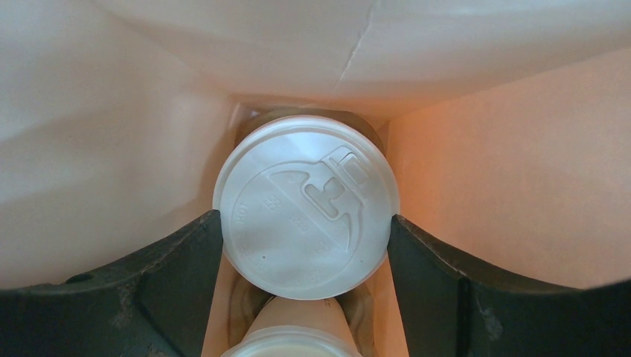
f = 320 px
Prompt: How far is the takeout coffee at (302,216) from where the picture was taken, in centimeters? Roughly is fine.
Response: 14 centimeters.

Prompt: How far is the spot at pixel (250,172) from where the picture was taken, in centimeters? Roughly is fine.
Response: 14 centimeters.

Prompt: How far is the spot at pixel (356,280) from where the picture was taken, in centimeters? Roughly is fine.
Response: 14 centimeters.

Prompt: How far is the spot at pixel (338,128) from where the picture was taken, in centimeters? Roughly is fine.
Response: 13 centimeters.

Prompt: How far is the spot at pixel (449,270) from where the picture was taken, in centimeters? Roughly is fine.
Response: 8 centimeters.

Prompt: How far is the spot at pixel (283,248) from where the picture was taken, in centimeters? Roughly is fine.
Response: 14 centimeters.

